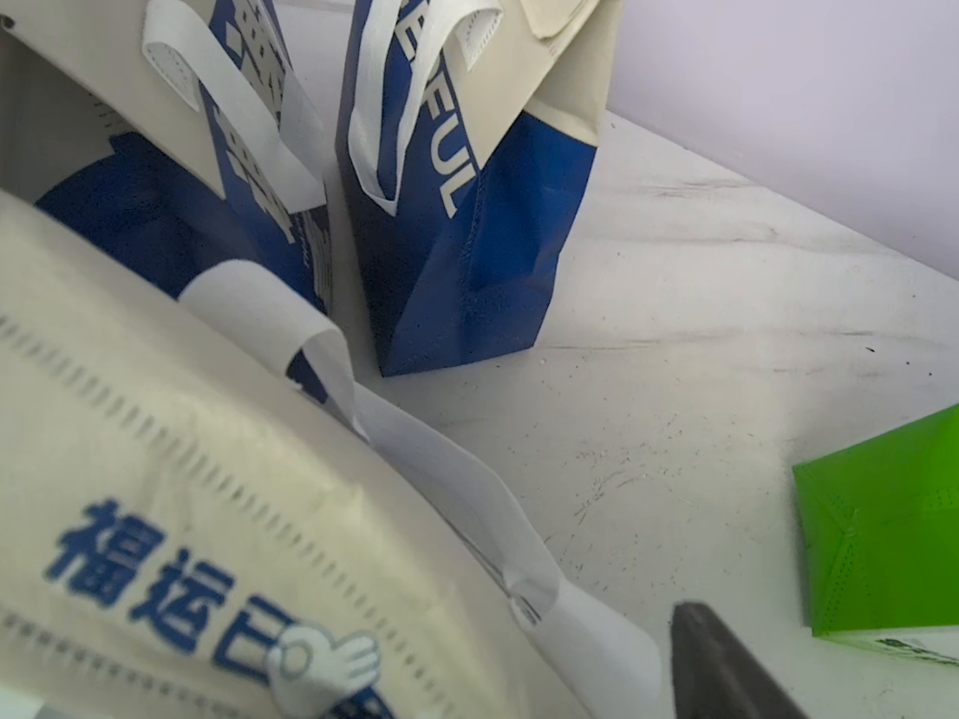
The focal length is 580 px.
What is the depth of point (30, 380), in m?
0.07
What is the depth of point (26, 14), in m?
0.15
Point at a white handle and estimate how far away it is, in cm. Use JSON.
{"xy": [183, 49], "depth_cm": 20.5}
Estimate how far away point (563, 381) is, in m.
0.41
